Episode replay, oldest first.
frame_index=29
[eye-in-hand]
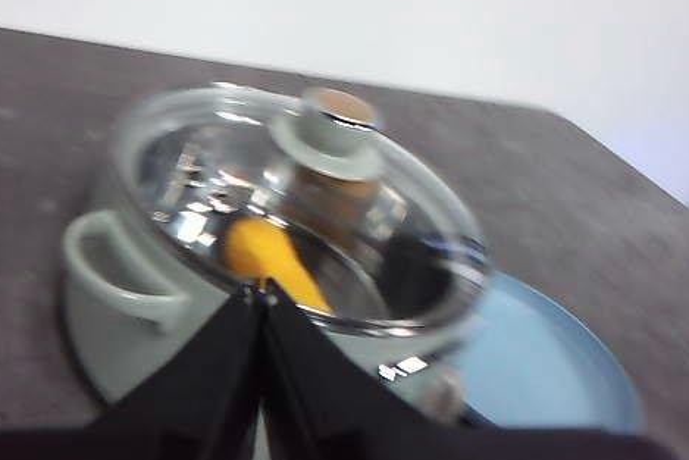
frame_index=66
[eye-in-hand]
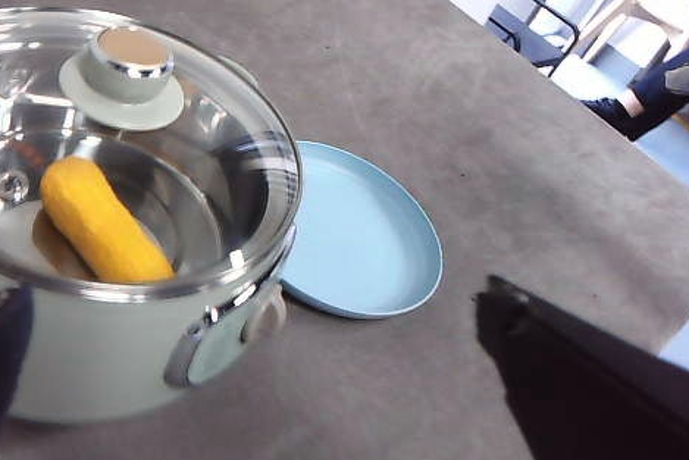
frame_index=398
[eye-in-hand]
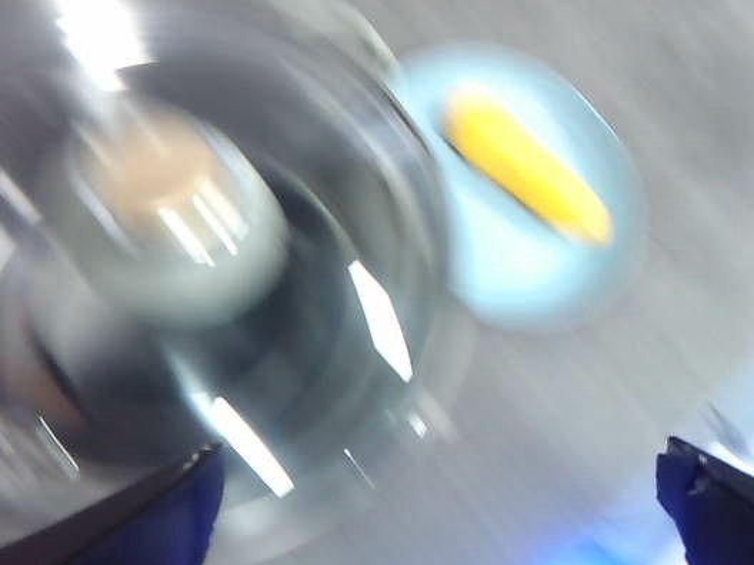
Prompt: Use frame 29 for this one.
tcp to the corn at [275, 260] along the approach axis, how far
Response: roughly 260 millimeters

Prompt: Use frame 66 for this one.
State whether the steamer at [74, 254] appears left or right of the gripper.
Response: left

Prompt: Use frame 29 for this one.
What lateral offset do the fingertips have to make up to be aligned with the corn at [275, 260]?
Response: right by 10 millimeters

